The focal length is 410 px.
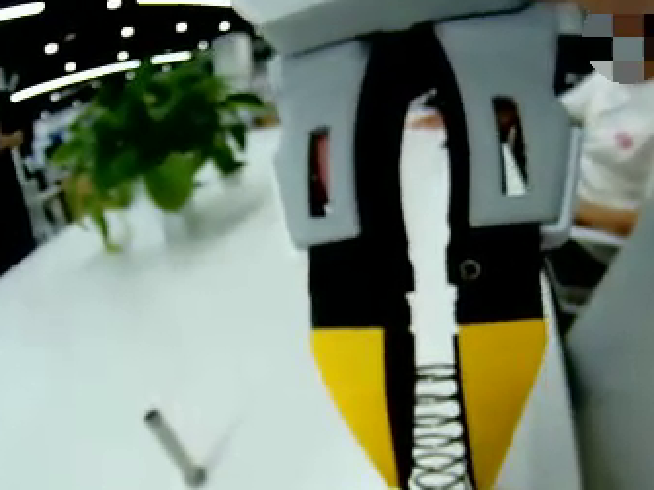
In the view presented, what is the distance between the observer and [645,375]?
0.544 ft

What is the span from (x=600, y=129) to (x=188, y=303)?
914 millimetres

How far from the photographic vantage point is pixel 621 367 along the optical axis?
189 millimetres

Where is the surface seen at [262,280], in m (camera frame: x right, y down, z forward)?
(-0.072, 0.037, 0.456)

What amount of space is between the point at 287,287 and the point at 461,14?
356mm

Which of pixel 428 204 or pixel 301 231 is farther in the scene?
pixel 428 204

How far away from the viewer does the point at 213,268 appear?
517 mm

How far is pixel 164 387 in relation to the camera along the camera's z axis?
1.043ft

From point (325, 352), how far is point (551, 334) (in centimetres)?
24.1

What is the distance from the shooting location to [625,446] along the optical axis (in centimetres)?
15.7

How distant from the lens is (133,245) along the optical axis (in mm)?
653

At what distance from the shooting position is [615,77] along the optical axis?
74.8 centimetres

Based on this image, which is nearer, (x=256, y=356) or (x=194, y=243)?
(x=256, y=356)

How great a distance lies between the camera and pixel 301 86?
11.5 cm

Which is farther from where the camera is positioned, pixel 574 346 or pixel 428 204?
pixel 428 204

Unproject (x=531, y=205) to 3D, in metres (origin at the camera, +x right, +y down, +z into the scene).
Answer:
(0.045, -0.010, 0.085)

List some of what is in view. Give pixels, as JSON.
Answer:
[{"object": "spring", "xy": [440, 451]}]

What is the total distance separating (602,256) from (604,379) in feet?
2.197
